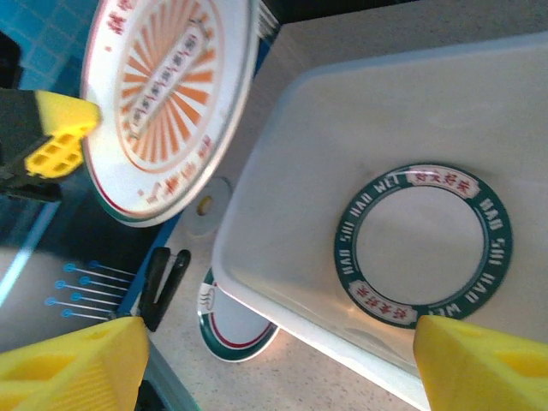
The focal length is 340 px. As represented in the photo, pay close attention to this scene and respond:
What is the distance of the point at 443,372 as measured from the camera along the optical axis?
0.257ft

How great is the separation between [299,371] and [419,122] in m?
0.314

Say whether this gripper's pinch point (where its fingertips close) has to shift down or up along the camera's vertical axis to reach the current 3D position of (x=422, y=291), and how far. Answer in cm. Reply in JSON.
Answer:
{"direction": "down", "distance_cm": 4.8}

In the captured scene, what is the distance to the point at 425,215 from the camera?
35.9 cm

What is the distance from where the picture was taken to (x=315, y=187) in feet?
1.261

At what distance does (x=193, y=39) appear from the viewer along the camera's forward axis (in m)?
0.187

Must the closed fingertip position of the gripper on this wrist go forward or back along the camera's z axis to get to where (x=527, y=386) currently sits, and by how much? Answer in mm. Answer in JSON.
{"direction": "back", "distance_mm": 36}

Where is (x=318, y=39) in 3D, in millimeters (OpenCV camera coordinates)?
(82, -324, 639)

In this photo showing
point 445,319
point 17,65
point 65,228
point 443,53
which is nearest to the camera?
point 445,319

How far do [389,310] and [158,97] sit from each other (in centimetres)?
29.0

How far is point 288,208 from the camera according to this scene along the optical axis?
36.1 centimetres

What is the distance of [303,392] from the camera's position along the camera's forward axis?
15.51 inches

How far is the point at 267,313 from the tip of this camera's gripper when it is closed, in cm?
16.2

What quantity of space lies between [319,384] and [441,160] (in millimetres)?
287

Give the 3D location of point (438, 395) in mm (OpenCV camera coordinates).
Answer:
(40, 45, 81)

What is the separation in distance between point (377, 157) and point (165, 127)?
278 millimetres

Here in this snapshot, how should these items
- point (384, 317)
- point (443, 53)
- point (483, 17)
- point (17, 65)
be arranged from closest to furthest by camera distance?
point (443, 53) < point (17, 65) < point (384, 317) < point (483, 17)

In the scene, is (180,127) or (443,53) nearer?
(180,127)

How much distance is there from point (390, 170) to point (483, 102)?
0.478 ft

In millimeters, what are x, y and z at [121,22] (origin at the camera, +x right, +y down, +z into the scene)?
(-108, -131, 233)

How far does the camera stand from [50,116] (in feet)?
0.734

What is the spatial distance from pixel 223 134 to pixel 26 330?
2.292 ft

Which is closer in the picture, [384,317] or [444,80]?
[444,80]

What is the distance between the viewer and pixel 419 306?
0.328 meters

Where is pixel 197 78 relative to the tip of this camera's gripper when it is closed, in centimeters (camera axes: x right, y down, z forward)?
(-4.4, -10.6, 9.0)

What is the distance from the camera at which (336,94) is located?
12.89 inches

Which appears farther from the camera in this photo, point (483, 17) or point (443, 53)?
point (483, 17)
